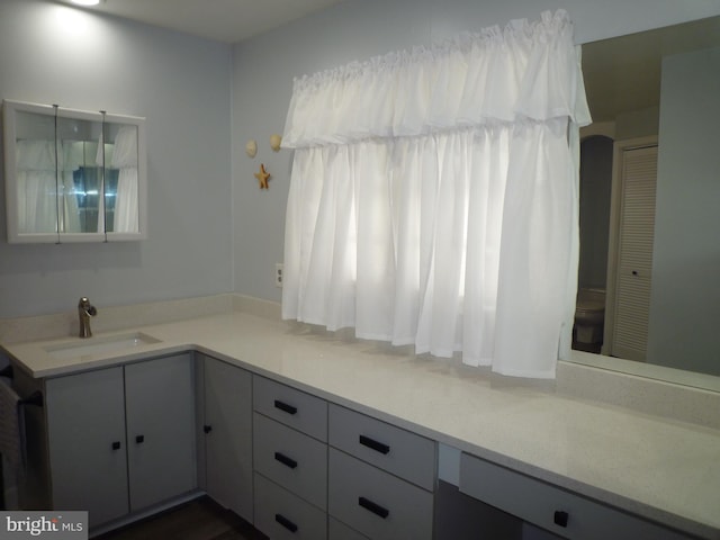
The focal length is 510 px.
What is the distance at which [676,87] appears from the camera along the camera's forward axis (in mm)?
1518

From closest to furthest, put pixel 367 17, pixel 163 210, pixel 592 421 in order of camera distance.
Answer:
pixel 592 421, pixel 367 17, pixel 163 210

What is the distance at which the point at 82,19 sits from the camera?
2439 millimetres

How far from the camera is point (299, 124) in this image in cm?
242

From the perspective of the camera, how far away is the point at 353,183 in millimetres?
2262

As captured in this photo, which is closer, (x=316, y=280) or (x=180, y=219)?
(x=316, y=280)

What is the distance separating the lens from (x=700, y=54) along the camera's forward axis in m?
1.45

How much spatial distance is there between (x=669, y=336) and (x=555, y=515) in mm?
710

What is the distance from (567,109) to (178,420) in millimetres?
2066

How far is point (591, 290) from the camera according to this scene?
1696 millimetres

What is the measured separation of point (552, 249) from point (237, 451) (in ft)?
5.07

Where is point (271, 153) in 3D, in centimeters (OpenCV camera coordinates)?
(-49, -64, 279)

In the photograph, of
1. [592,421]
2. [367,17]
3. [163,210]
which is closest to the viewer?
[592,421]

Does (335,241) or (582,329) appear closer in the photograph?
(582,329)

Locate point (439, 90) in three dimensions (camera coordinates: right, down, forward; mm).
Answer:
(294, -666, 1882)

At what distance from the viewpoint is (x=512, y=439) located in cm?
137

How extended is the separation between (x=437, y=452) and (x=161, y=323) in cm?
190

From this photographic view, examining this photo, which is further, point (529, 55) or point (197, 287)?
point (197, 287)

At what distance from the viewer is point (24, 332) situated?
2.35m

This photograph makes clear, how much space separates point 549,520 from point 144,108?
261cm

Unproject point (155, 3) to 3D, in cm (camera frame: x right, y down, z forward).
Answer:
(-96, -125, 239)

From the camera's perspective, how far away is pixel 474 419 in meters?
1.51

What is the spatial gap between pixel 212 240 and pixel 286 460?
1.54 m
